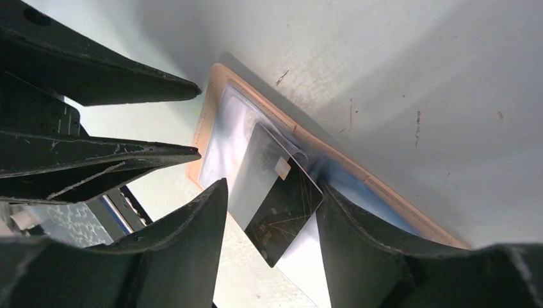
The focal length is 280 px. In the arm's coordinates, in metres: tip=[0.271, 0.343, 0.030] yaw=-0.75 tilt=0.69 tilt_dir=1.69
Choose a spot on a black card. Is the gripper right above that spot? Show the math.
Black card: pixel (282, 218)
Going straight down, the gripper lands at: (276, 180)
Gap right in the image: about 0.005 m
Gap up in the image: about -0.023 m
Image right, in the arm's axes = (cos(yaw), sin(yaw)) = (cos(-0.75), sin(-0.75)) = (0.732, -0.682)
Image up, in the arm's axes = (-sin(yaw), cos(yaw)) = (0.682, 0.732)
Move = gap right * image right + gap up * image up = 0.005 * (0.732, -0.682) + (-0.023) * (0.682, 0.732) = (-0.012, -0.020) m
New position = tip + move = (0.271, 0.343) + (-0.012, -0.020) = (0.259, 0.323) m
Length of the move = sqrt((-0.012)^2 + (-0.020)^2) = 0.023 m
Lined up (within 0.02 m)? 0.023 >= 0.02, so no
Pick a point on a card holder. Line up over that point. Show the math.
Card holder: pixel (203, 129)
Going straight down, the gripper lands at: (276, 180)
Gap right in the image: about -0.065 m
Gap up in the image: about 0.012 m
Image right, in the arm's axes = (cos(yaw), sin(yaw)) = (cos(-0.75), sin(-0.75)) = (0.732, -0.682)
Image up, in the arm's axes = (-sin(yaw), cos(yaw)) = (0.682, 0.732)
Move = gap right * image right + gap up * image up = -0.065 * (0.732, -0.682) + 0.012 * (0.682, 0.732) = (-0.039, 0.053) m
New position = tip + move = (0.271, 0.343) + (-0.039, 0.053) = (0.232, 0.396) m
Length of the move = sqrt((-0.039)^2 + 0.053^2) = 0.066 m
Lined up before moving (within 0.02 m)? 0.066 >= 0.02, so no
